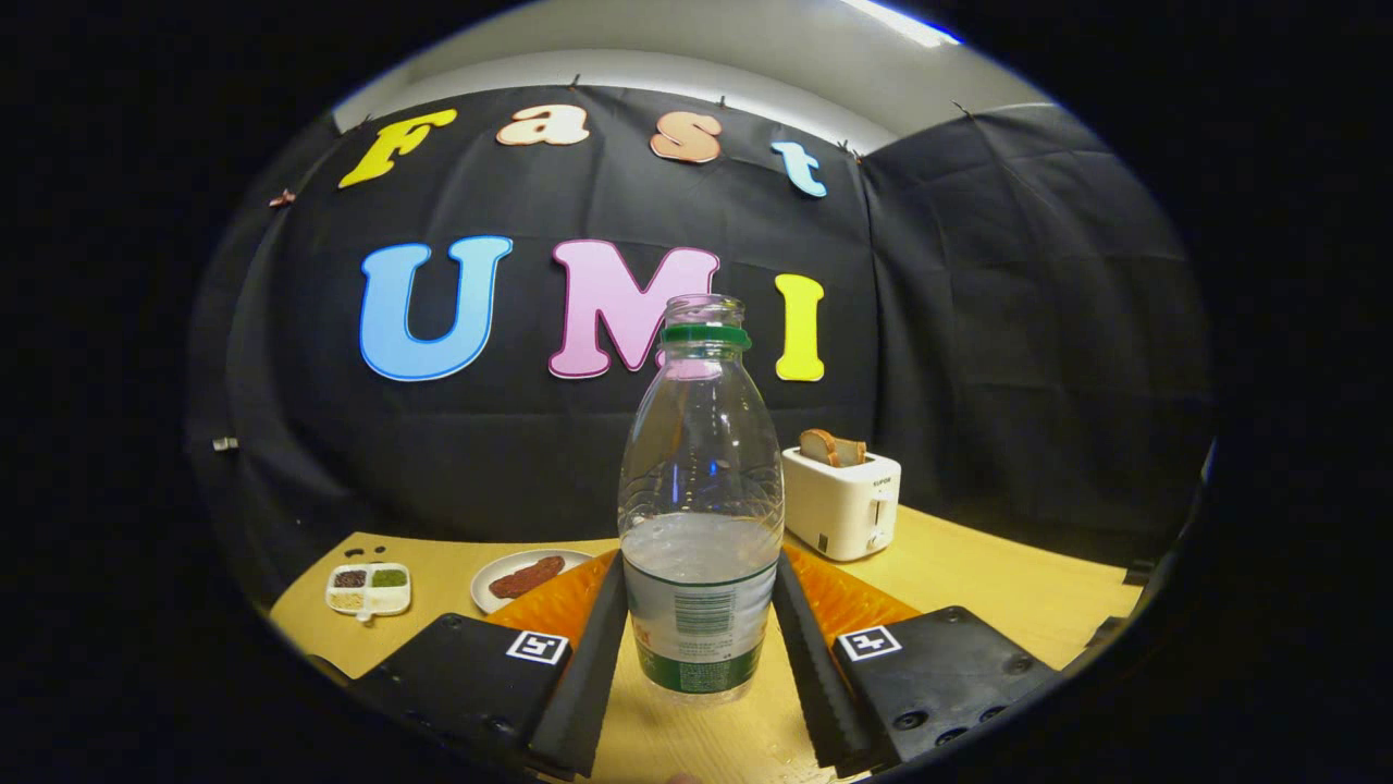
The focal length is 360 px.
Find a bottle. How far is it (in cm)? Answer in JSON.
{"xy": [703, 469], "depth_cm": 10.8}
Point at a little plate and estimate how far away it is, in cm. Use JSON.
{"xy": [519, 559], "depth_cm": 44.2}
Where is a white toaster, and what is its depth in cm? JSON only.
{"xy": [839, 499], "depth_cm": 47.4}
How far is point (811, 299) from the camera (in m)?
0.877
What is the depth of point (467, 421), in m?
0.531
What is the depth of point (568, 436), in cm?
61.4
